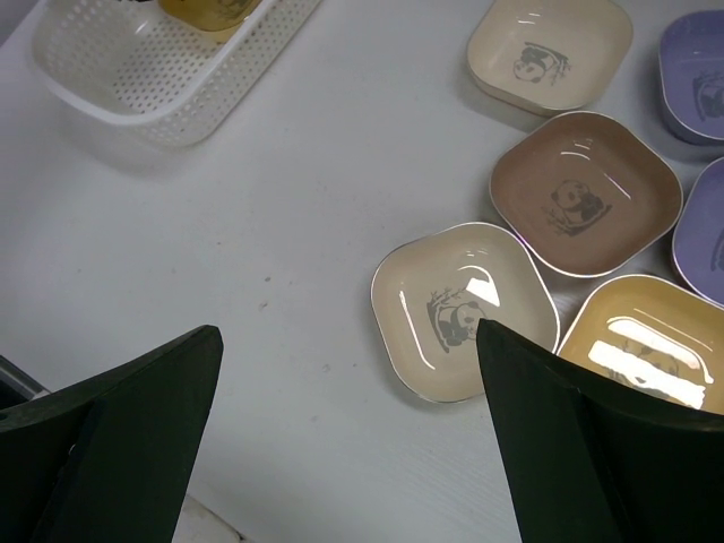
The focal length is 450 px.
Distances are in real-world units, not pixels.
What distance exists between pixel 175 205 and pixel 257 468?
0.945 feet

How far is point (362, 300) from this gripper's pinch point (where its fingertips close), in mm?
278

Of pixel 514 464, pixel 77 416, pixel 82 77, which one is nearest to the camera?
pixel 77 416

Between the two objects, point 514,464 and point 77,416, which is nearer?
point 77,416

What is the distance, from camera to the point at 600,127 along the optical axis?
413mm

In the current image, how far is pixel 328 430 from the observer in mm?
397

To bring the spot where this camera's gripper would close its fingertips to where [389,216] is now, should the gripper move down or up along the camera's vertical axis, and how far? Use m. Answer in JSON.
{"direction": "up", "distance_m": 0.077}

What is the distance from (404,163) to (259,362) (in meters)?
0.246

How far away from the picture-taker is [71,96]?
44.1cm

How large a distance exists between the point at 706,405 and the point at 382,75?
17.21 inches

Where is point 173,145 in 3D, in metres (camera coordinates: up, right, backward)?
(0.143, -0.210, -0.491)

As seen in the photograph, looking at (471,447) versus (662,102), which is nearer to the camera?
(471,447)

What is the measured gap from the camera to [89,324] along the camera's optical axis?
0.463 m

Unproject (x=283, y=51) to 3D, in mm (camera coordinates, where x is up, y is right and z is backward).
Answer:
(265, -96, -527)

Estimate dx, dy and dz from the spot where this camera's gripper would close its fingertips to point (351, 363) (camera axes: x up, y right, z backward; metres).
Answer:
(-0.062, -0.007, -0.262)

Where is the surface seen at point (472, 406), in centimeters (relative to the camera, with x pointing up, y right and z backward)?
(-11.4, 9.3, -38.6)

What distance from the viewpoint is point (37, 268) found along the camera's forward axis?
49.3 cm

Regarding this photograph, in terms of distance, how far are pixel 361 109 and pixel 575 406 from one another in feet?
1.503

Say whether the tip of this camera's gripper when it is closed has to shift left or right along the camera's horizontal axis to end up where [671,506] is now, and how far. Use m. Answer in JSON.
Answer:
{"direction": "right", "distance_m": 0.046}

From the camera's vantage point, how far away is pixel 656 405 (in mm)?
77

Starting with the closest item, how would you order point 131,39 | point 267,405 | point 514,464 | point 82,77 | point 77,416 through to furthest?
point 77,416, point 514,464, point 267,405, point 82,77, point 131,39

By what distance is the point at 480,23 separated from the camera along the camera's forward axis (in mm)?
461

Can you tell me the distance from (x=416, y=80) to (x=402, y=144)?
0.080 m

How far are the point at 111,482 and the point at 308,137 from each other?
17.52 inches

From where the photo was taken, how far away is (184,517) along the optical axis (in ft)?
1.281

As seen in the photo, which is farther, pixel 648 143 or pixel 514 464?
pixel 648 143

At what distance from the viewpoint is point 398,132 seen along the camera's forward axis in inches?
18.61
